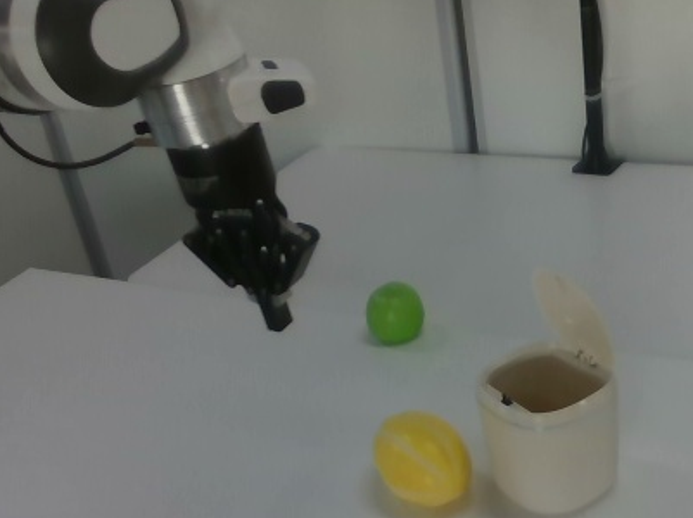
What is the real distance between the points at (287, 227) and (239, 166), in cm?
6.2
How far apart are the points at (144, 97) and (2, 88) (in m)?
0.10
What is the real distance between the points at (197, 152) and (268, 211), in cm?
6.9
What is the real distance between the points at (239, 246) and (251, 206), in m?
0.04
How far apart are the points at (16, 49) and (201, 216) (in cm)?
22.2
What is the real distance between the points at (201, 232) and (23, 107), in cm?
19.1
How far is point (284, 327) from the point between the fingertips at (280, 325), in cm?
0.7
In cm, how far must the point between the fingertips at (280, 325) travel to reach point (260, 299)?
3.5
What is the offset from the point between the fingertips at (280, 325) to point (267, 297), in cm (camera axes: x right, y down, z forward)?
-0.7, -2.2, -2.9
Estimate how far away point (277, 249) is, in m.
0.87
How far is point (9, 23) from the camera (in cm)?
65.6
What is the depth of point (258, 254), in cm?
84.6
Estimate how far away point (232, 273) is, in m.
0.88
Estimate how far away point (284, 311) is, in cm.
88.8
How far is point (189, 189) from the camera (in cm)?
80.6
